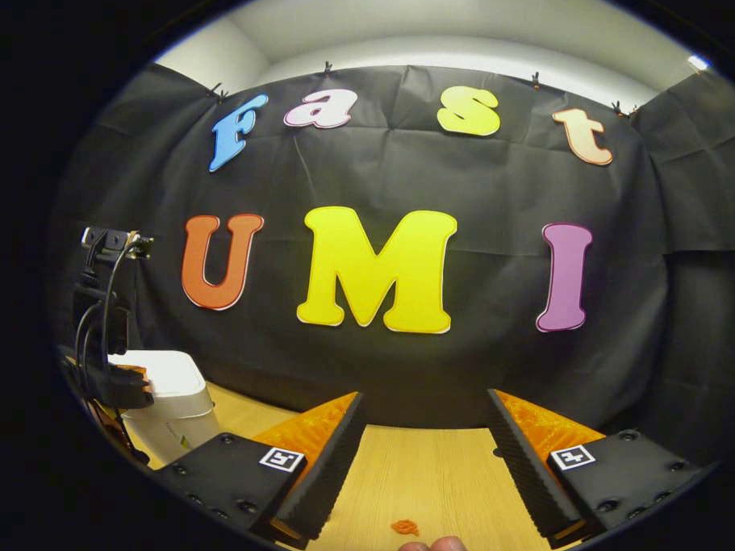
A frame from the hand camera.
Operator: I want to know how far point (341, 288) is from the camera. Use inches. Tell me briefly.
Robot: Looks like 22.7 in.
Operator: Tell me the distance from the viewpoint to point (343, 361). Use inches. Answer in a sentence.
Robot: I'd estimate 22.8 in.
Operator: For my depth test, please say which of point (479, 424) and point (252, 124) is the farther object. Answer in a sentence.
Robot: That's point (252, 124).
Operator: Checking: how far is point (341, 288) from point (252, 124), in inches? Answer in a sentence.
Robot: I get 26.9 in.
